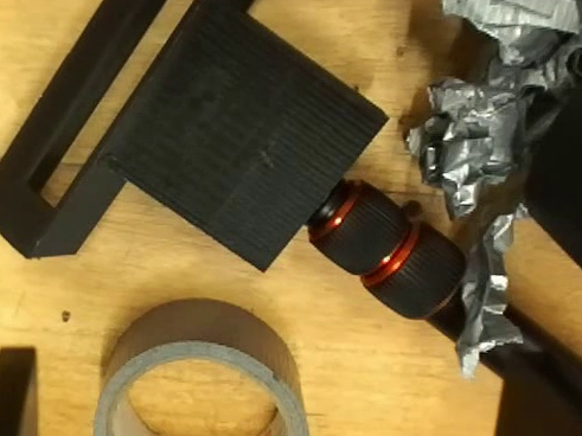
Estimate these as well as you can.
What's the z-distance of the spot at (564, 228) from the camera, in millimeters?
339mm
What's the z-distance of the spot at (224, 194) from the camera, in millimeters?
358mm
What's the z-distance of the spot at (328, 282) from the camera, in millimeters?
418mm
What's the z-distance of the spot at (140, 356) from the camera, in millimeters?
373mm
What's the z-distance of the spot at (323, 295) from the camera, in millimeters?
420mm
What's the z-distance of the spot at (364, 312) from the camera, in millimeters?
424mm
